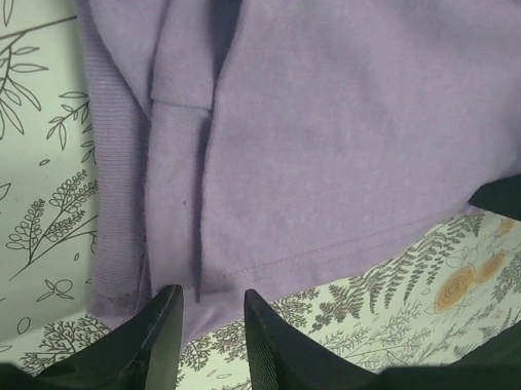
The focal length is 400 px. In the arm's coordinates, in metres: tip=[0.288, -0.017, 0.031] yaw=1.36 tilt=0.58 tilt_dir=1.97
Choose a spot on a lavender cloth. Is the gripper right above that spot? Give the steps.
Lavender cloth: at (360, 114)
Going straight down, the gripper lands at: (203, 287)
Error right in the image ≈ 0.064 m
Error up in the image ≈ 0.058 m
Image right, in the arm's axes = (cos(yaw), sin(yaw)) = (cos(1.36), sin(1.36)) = (0.209, 0.978)
Image up, in the arm's axes = (-sin(yaw), cos(yaw)) = (-0.978, 0.209)
Move = error right · image right + error up · image up = 0.064 · (0.209, 0.978) + 0.058 · (-0.978, 0.209) = (-0.043, 0.075) m
Target = tip + move = (0.288, -0.017) + (-0.043, 0.075) = (0.245, 0.058) m
Distance to move = √((-0.043)² + 0.075²) = 0.086 m
Lined up (within 0.02 m)? 0.086 ≥ 0.02, so no
